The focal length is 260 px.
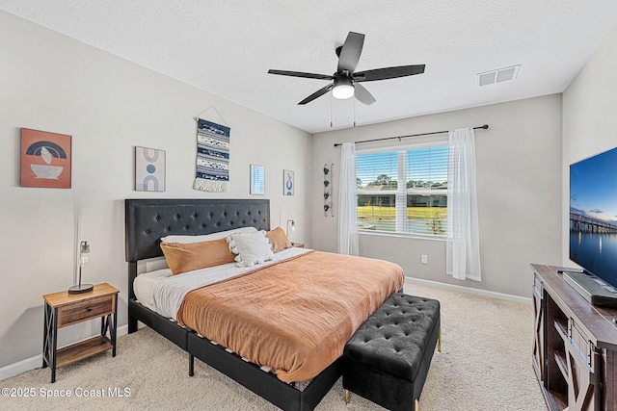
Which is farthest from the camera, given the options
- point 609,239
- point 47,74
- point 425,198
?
point 425,198

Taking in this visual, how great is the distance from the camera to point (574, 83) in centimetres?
290

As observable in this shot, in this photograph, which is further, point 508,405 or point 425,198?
point 425,198

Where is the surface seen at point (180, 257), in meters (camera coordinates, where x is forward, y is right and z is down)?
(2.61, -1.27, 0.52)

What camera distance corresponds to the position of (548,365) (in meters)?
1.77

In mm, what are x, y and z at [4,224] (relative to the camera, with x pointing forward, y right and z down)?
(1977, -2287, 145)

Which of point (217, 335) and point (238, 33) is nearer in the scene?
point (217, 335)

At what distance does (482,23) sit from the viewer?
2.04 m

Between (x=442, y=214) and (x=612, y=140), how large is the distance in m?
2.21

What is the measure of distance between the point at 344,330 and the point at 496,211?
3.16 metres

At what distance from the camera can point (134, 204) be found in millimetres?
2662

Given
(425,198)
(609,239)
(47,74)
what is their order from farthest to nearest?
1. (425,198)
2. (47,74)
3. (609,239)

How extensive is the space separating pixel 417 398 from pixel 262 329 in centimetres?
105

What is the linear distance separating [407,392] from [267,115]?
3987 millimetres

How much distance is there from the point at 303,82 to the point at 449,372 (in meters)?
3.16

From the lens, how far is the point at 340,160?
16.5 ft

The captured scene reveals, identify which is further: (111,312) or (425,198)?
(425,198)

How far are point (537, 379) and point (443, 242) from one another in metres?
2.28

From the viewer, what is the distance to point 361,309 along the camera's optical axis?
2004 mm

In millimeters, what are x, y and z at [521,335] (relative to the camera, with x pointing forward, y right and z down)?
(2648, 2142, 1312)

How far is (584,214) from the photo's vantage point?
1848 millimetres

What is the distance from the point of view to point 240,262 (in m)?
2.91

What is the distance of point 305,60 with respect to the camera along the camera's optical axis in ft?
8.48
